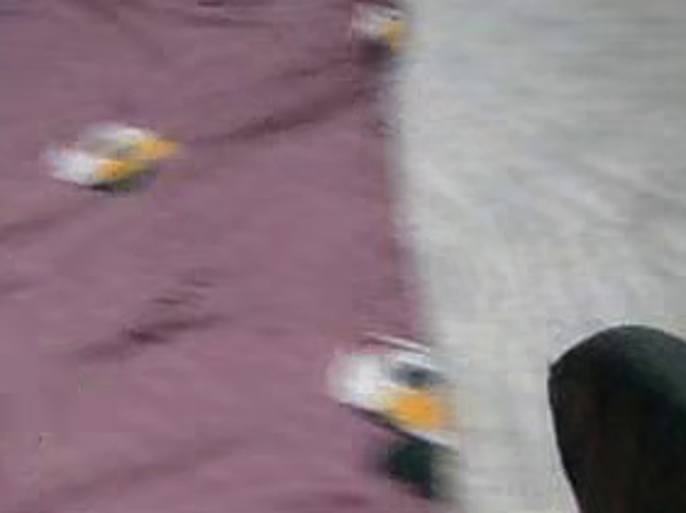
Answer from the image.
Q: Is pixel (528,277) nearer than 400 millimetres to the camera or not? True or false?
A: False
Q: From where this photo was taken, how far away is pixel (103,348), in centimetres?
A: Approx. 59.2 centimetres
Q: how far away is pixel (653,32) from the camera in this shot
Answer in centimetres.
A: Approx. 111.4 centimetres
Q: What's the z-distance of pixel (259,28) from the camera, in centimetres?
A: Approx. 95.7 centimetres
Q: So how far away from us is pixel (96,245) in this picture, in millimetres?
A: Approx. 685 millimetres
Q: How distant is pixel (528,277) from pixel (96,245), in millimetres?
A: Approx. 309 millimetres
